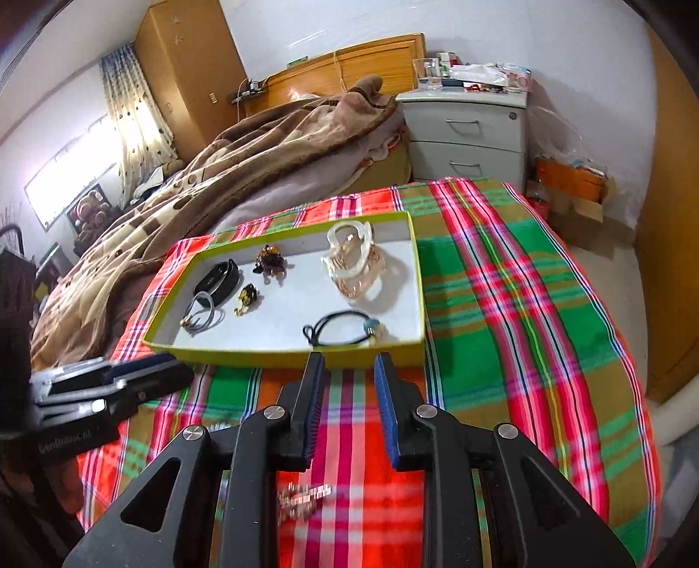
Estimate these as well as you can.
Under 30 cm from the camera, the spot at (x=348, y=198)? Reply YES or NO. NO
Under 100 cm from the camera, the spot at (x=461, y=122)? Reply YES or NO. YES
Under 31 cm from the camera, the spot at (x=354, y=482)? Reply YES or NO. YES
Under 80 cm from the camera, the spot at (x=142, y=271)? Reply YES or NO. YES
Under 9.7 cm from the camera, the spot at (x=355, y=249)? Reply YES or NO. NO
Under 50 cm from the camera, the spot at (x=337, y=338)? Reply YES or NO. YES
